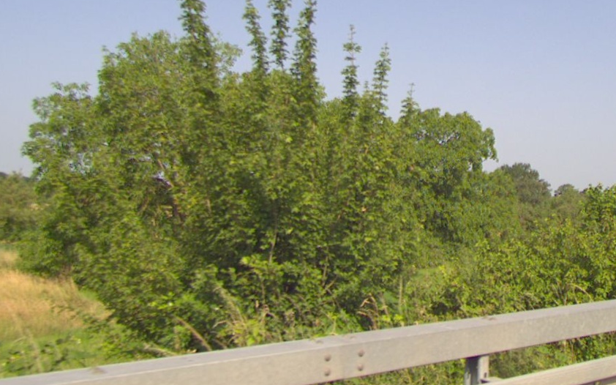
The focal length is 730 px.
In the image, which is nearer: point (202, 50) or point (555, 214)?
point (202, 50)

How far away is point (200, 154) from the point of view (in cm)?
724

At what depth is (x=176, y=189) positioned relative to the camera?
770cm

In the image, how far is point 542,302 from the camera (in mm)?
9752

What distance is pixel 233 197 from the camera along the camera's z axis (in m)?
7.36

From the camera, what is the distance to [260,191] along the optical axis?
691 centimetres

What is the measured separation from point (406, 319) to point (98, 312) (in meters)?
3.10

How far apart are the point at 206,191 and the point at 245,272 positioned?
1.78 meters

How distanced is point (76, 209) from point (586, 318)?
6.31 m

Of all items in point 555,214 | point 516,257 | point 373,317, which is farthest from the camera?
point 555,214

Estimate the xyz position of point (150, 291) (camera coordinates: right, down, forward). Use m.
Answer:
(-1.41, 0.88, 6.90)

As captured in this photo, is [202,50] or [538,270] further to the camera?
[538,270]

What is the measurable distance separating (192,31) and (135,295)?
2787 millimetres

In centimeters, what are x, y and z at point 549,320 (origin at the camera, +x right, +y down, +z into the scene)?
(320, 163, 924)

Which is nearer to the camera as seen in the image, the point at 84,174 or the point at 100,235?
the point at 84,174

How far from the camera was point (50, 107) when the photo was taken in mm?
34797

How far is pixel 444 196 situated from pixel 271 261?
188 ft

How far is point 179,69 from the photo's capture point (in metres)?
33.4

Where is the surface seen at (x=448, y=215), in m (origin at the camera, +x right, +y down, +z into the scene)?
(12.37, 1.90, 62.40)

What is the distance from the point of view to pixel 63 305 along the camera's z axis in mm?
6859

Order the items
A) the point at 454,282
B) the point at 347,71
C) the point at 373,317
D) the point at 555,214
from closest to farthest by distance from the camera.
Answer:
the point at 347,71 < the point at 373,317 < the point at 454,282 < the point at 555,214

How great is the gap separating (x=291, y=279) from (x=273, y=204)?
0.94 m

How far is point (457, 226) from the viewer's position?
63319 millimetres
